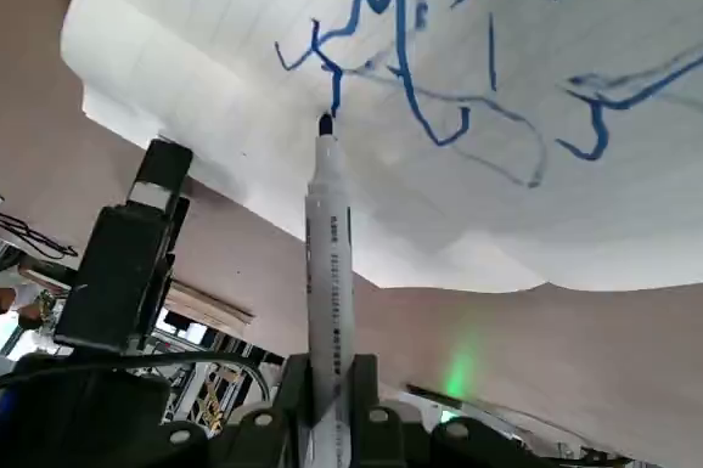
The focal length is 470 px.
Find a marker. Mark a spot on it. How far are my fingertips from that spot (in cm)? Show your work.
Where the fingertips would meet: at (335, 373), depth: about 15.6 cm
Marker: at (328, 231), depth: about 14.1 cm
Forward = object depth - fingertip depth = 14.1 - 15.6 = -1.5 cm
Right of the fingertips: about -0.1 cm
Down from the fingertips: about -4.8 cm
Total distance = sqrt(forward^2 + right^2 + down^2) = sqrt((-1.5)^2 + (-0.1)^2 + (-4.8)^2) = 5.0 cm
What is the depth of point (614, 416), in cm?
45.7
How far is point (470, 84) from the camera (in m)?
0.12
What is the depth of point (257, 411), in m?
0.11
